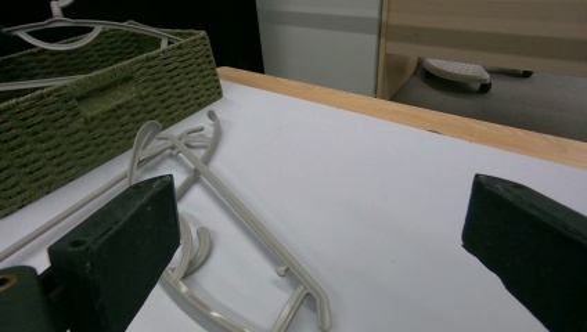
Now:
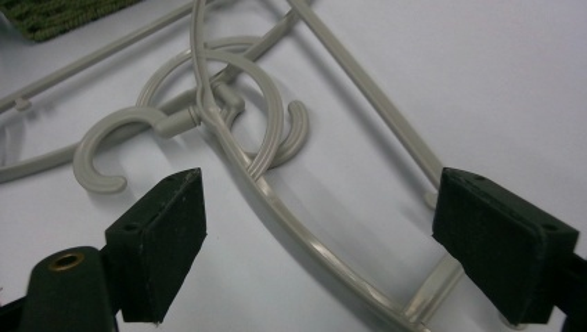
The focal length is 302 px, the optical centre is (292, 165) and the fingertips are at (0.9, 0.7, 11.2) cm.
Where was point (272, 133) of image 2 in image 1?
[185, 251]
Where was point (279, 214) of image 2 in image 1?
[192, 301]
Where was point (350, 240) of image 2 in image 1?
[238, 306]
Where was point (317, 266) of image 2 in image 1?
[213, 325]
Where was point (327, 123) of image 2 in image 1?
[223, 237]
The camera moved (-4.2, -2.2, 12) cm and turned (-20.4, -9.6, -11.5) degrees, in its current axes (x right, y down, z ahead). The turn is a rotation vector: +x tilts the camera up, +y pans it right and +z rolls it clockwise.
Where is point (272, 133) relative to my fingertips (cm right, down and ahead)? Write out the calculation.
Same point in image 1: (185, 251)
Lens distortion: small
With the camera's turn undone = (185, 251) rotated by (20.4, 9.6, 11.5) degrees = (238, 124)
Disparity in x = 238 - 272 = -34 px
Pixels from centre = 238 - 292 = -54 px
Depth = (focal length * move right - pixels from centre * move ahead) / disparity = (302 * (-4.2) - (-54) * 12) / (-34) = (-1268.4 - (-648)) / (-34) = -620.4 / (-34) = 18.2 cm
Right of the camera = (x - centre x) * depth / focal length = (272 - 292) * 18.2 / 302 = -1.2 cm
Down from the camera = (y - centre y) * depth / focal length = (133 - 165) * 18.2 / 302 = -1.9 cm
Offset = (right, down, depth) - fingertips = (-1.2, -1.9, 18.2) - (0.9, 0.7, 11.2) = (-2.1, -2.6, 7.0) cm
Between the fingers? no
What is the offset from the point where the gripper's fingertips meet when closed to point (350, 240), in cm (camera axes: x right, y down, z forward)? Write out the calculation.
Same point in image 1: (238, 306)
Lens distortion: small
With the camera's turn undone = (238, 306) rotated by (20.4, 9.6, 11.5) degrees = (278, 181)
Disparity in x = 278 - 350 = -72 px
Pixels from centre = 278 - 292 = -14 px
Depth = (focal length * move right - pixels from centre * move ahead) / disparity = (302 * (-4.2) - (-14) * 12) / (-72) = (-1268.4 - (-168)) / (-72) = -1100.4 / (-72) = 15.3 cm
Right of the camera = (x - centre x) * depth / focal length = (350 - 292) * 15.3 / 302 = 2.9 cm
Down from the camera = (y - centre y) * depth / focal length = (240 - 165) * 15.3 / 302 = 3.8 cm
Offset = (right, down, depth) - fingertips = (2.9, 3.8, 15.3) - (0.9, 0.7, 11.2) = (2.0, 3.1, 4.1) cm
Between the fingers? no
